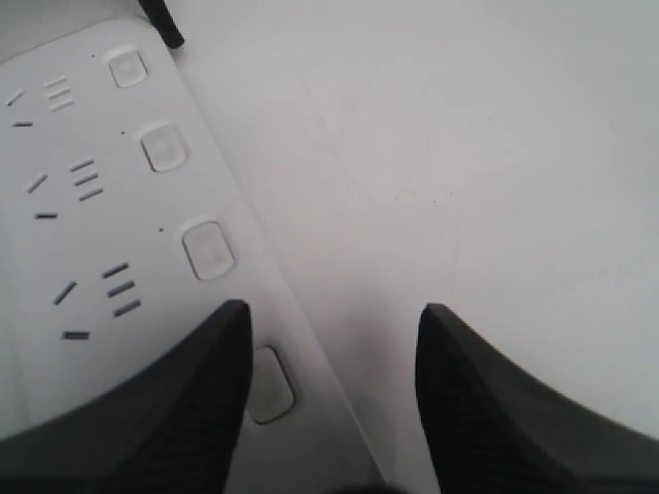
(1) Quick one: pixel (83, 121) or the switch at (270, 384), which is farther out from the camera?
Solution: Pixel (83, 121) is the more distant one.
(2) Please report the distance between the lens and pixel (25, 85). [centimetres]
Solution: It's roughly 16.9 centimetres from the lens.
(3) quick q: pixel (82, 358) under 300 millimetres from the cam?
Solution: yes
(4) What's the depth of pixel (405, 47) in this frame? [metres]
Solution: 0.198 metres or so.
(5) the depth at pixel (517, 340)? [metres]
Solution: It's about 0.148 metres away.
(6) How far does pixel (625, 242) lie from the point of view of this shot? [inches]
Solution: 6.3 inches or so.
